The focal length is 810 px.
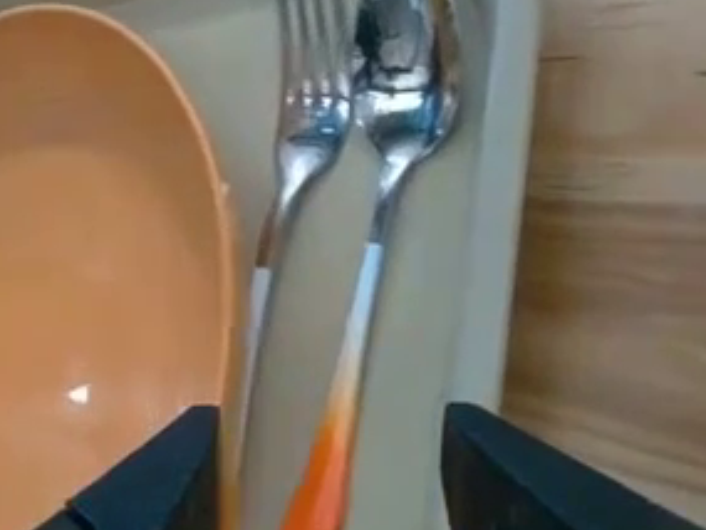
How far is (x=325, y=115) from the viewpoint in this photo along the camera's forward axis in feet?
0.83

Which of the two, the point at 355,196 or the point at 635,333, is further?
the point at 355,196

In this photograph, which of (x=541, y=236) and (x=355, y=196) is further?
(x=355, y=196)

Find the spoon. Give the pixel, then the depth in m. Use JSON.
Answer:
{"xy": [397, 50], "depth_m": 0.240}

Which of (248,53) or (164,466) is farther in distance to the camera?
(248,53)

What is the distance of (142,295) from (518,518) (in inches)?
8.16

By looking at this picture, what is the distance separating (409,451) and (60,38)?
0.19 metres

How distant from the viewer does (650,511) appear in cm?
7.7

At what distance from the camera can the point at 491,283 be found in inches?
7.70

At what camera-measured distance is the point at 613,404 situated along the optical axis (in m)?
0.19

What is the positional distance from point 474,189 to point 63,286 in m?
0.16

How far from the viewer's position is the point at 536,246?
0.21 meters

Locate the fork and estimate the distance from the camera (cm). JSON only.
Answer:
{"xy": [300, 100], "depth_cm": 25.8}

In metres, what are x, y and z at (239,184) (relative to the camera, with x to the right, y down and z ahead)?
(-0.038, -0.026, 0.264)

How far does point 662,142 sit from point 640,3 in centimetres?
3.8

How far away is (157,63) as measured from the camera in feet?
0.79

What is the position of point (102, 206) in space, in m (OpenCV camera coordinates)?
(-0.092, -0.021, 0.286)

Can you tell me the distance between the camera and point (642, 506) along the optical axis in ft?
0.25

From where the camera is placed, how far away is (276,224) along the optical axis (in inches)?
9.86
